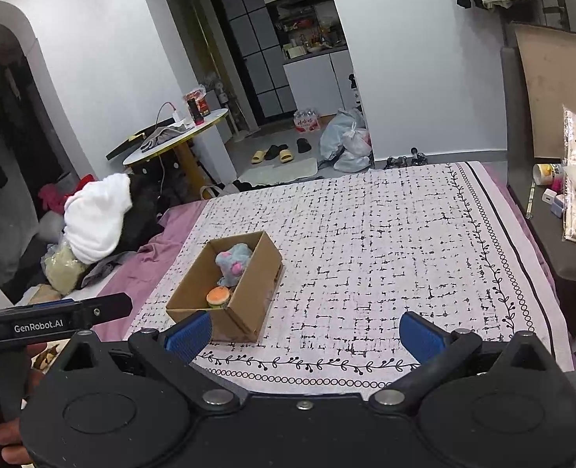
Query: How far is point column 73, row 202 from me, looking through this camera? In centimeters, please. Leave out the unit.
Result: 87.8
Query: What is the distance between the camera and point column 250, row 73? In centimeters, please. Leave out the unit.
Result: 314.7
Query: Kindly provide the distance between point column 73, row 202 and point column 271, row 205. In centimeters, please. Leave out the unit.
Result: 75.9
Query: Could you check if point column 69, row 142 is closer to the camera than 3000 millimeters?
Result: yes
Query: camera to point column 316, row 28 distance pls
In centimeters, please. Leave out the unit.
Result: 254.5
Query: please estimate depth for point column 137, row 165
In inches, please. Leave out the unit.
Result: 65.6
